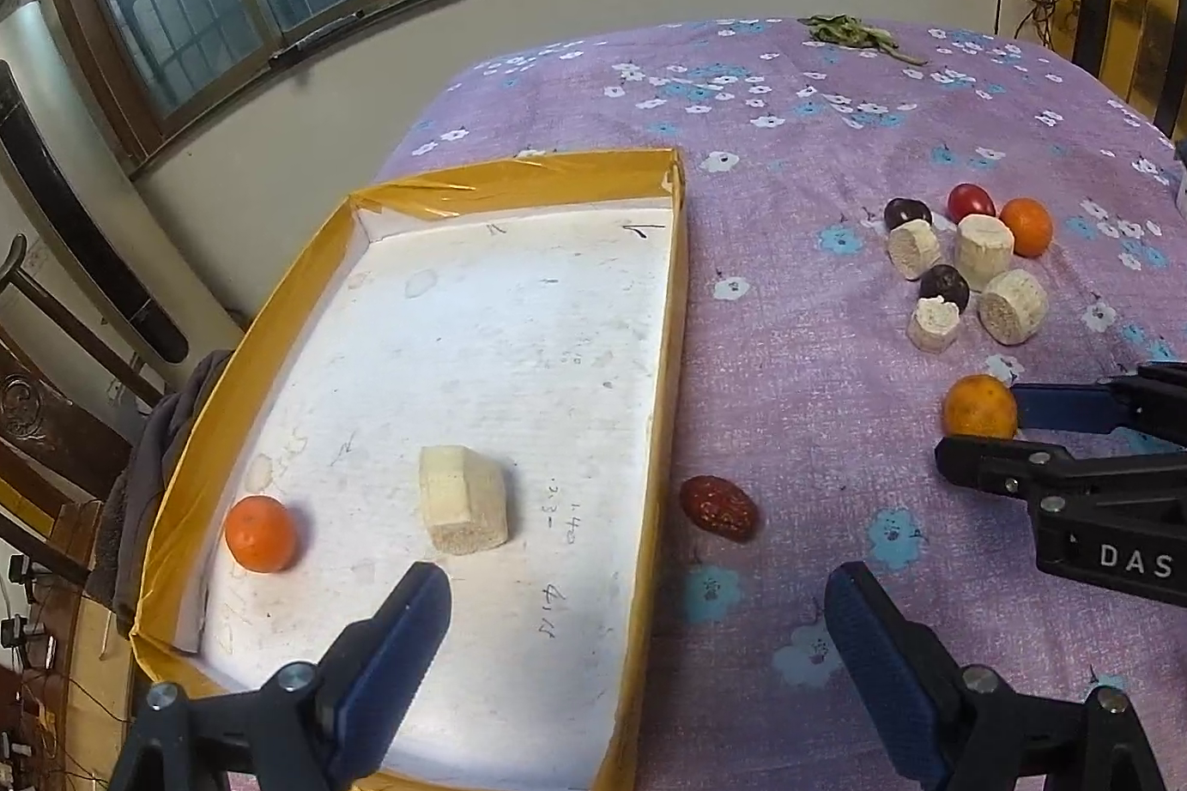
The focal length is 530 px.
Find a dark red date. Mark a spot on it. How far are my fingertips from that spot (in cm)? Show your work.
Where the fingertips would meet: at (634, 559), depth: about 13.1 cm
Dark red date: at (717, 508), depth: about 17.5 cm
Ahead = object depth - fingertip depth = 17.5 - 13.1 = 4.4 cm
Right of the fingertips: about 2.8 cm
Down from the fingertips: about -0.6 cm
Distance = sqrt(ahead^2 + right^2 + down^2) = sqrt(4.4^2 + 2.8^2 + (-0.6)^2) = 5.2 cm
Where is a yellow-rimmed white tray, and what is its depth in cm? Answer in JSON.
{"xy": [667, 380], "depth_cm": 18.4}
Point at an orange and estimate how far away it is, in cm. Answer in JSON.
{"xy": [1026, 226], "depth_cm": 21.8}
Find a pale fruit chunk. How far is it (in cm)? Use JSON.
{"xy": [462, 498], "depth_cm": 17.3}
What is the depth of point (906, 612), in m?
0.154
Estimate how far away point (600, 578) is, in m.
0.180
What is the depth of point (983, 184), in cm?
27.4
